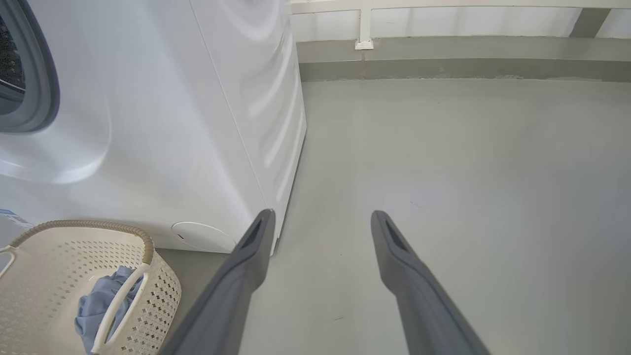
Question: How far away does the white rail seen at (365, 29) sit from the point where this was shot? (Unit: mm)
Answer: 842 mm

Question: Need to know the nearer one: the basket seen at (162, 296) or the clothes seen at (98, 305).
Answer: the clothes

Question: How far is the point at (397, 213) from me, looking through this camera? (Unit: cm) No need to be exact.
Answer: 48 cm

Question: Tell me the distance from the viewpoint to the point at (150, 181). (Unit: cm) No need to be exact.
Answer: 30 cm

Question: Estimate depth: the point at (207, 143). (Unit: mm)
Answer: 239 mm

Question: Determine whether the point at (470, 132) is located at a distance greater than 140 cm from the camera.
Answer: no

